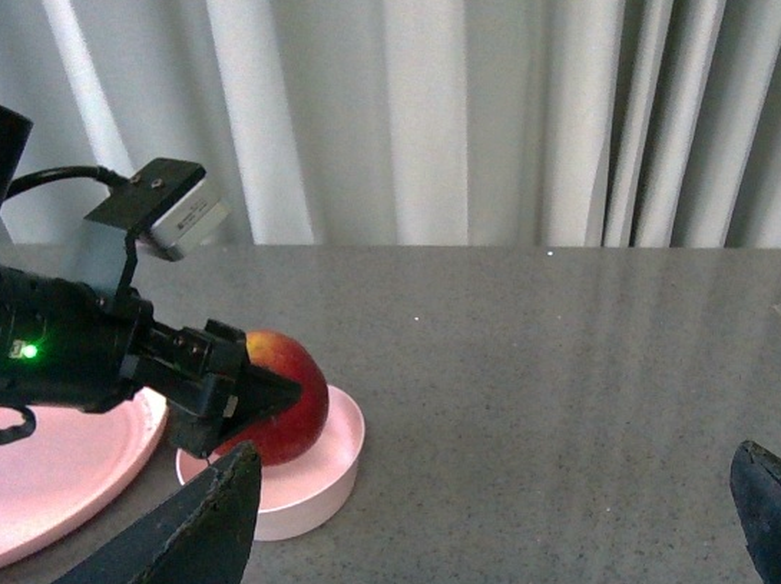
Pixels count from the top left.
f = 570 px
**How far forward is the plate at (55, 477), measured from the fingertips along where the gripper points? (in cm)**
21.5cm

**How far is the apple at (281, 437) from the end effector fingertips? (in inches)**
10.9in

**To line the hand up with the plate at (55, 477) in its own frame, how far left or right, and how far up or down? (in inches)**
left: 11.3in, down: 8.6in

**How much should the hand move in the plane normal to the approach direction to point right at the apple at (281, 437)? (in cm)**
left: 11.1cm, down: 16.2cm

